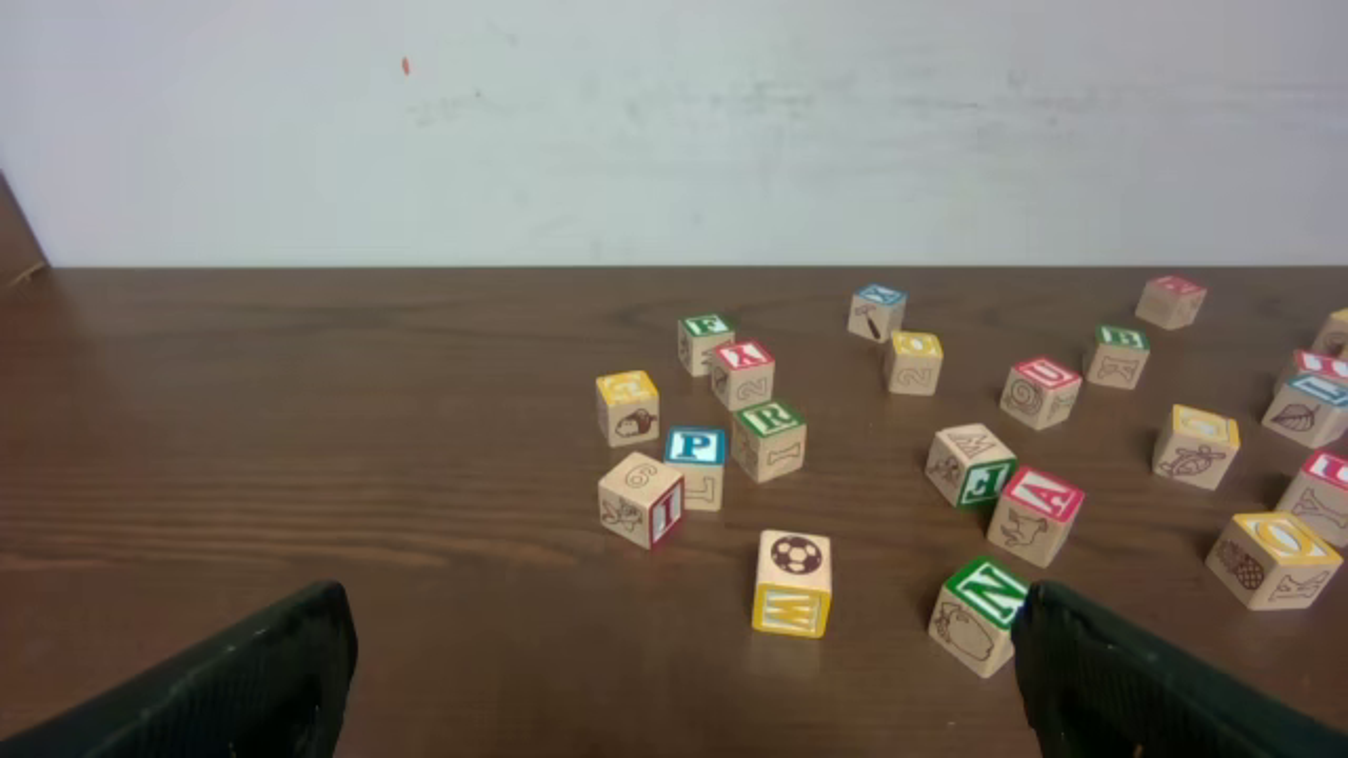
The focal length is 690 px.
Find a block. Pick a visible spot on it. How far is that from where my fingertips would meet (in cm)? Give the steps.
Where the fingertips would meet: at (673, 621), depth: about 9.5 cm
Block: at (1275, 565), depth: about 28.7 cm
Ahead = object depth - fingertip depth = 28.7 - 9.5 = 19.2 cm
Right of the fingertips: about 25.3 cm
Down from the fingertips: about 4.5 cm
Distance = sqrt(ahead^2 + right^2 + down^2) = sqrt(19.2^2 + 25.3^2 + 4.5^2) = 32.1 cm
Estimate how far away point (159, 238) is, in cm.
60.0
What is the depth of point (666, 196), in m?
0.59
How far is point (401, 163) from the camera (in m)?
0.57
